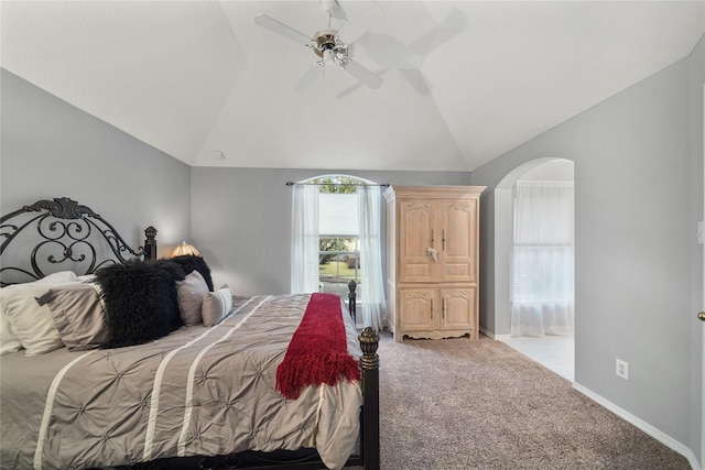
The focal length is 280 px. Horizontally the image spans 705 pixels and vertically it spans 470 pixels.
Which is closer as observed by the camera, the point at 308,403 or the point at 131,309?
the point at 308,403

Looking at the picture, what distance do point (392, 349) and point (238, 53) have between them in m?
3.57

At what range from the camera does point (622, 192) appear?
2.11 meters

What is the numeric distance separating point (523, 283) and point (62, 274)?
496 centimetres

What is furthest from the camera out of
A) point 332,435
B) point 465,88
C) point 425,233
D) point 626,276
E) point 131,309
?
point 425,233

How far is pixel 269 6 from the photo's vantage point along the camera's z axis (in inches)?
84.8

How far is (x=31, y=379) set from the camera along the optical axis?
1.30 m

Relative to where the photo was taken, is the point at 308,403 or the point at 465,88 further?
the point at 465,88

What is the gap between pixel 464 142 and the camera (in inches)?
147

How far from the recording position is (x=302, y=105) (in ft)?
10.9

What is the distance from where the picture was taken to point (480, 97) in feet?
9.45

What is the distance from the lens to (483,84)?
2707 millimetres

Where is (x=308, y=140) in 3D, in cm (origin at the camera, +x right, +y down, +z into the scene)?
(-58, -127, 374)

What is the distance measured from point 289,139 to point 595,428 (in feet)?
13.4

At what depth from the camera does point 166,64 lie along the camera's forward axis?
7.68 ft

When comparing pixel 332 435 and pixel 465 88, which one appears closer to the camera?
pixel 332 435

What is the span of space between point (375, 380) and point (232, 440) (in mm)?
739

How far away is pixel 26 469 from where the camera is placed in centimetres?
128

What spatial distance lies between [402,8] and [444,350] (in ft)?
11.2

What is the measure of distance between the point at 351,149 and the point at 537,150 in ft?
7.17

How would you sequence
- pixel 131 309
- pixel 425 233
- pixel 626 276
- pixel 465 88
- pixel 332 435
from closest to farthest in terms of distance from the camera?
pixel 332 435 < pixel 131 309 < pixel 626 276 < pixel 465 88 < pixel 425 233

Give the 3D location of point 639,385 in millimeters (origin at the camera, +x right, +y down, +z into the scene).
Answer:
(2054, 1080, 1998)

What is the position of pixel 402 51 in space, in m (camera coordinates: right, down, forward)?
(0.46, -1.67, 2.54)
